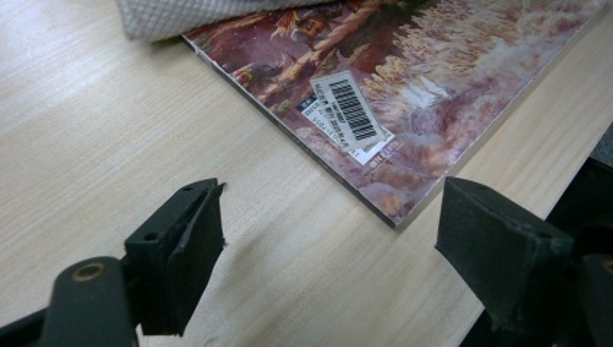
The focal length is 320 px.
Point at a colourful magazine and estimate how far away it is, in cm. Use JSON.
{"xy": [388, 80], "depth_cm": 14.2}
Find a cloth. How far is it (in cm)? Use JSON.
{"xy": [158, 19], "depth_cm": 15.0}
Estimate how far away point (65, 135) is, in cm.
14.0
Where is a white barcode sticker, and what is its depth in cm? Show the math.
Position in the image: (343, 104)
Endpoints: (328, 120), (365, 99)
Apparent span = √((365 − 328)² + (120 − 99)²) = 43 px
Real span ≈ 1.9 cm
Distance from the camera = focal length × real span / apparent span = 320 × 1.9 / 43 = 14.1 cm
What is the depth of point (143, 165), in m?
0.13
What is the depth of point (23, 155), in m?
0.14
